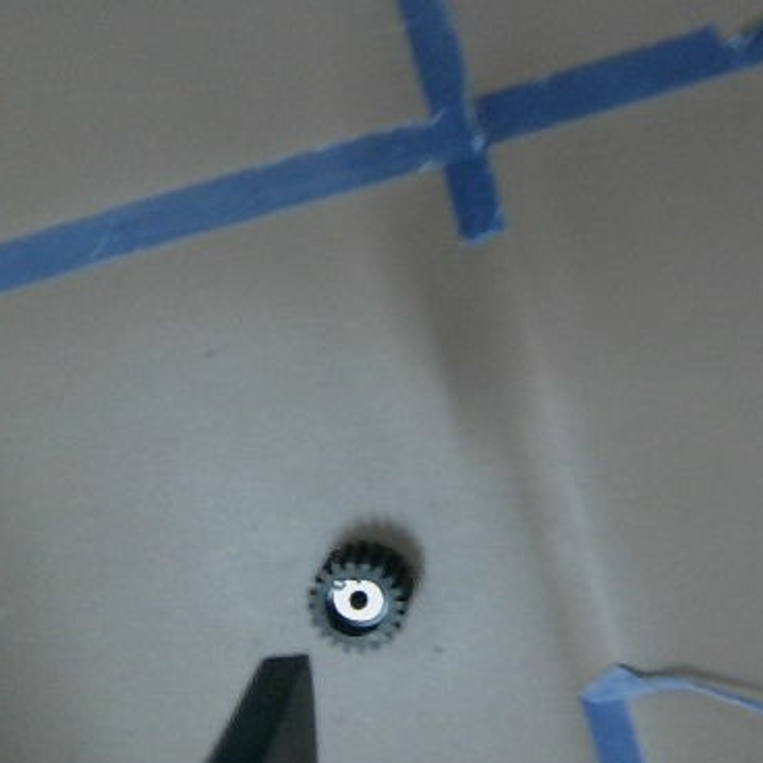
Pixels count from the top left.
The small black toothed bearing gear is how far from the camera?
21.1 cm
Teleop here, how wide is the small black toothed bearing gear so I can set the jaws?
2.2 cm
